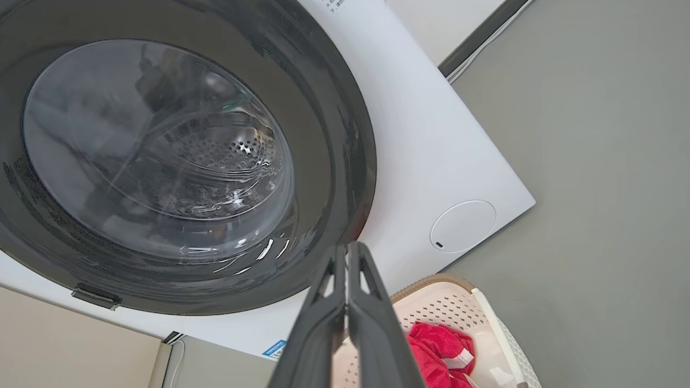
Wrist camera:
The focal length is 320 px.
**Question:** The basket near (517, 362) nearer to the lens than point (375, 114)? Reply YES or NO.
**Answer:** YES.

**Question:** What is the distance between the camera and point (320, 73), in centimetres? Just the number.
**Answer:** 30.5

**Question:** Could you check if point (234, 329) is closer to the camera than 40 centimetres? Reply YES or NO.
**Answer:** NO.

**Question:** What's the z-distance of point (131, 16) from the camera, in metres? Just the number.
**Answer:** 0.263

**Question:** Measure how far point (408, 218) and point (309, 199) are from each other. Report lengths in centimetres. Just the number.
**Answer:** 16.1

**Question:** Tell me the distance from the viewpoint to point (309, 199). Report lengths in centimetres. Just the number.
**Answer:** 40.2

